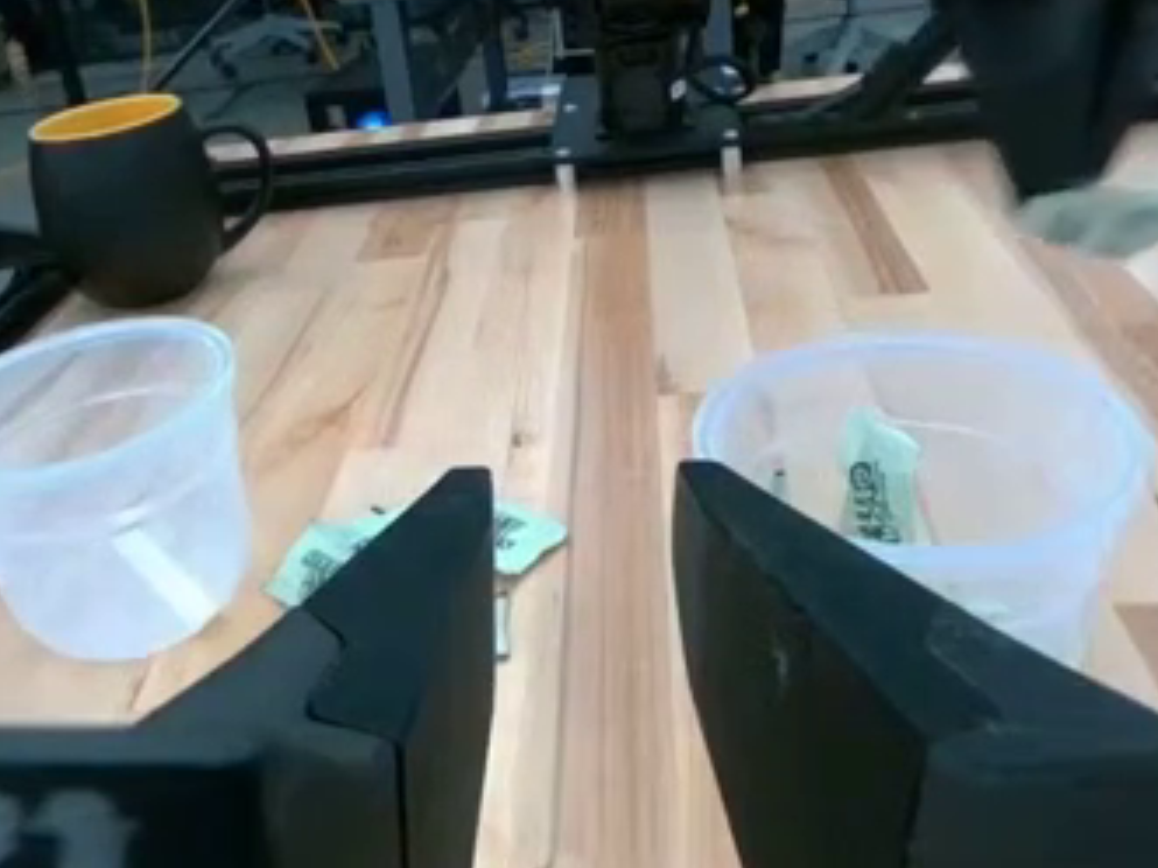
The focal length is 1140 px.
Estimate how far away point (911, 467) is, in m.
0.280
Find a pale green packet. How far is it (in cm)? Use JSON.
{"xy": [876, 446], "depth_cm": 28.5}
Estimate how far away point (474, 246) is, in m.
0.678
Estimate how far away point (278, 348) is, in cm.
58.7
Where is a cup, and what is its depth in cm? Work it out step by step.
Position in the image: (138, 383)
Edge pixels: (42, 344), (188, 635)
Size in pixels = sqrt((188 - 42)^2 + (635 - 344)^2) = 326 px
True size: about 11.5 cm
Distance = focal length * true size / size in pixels = 1140 * 11.5 / 326 = 40.2 cm
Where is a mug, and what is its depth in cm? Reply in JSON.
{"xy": [138, 232], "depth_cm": 62.6}
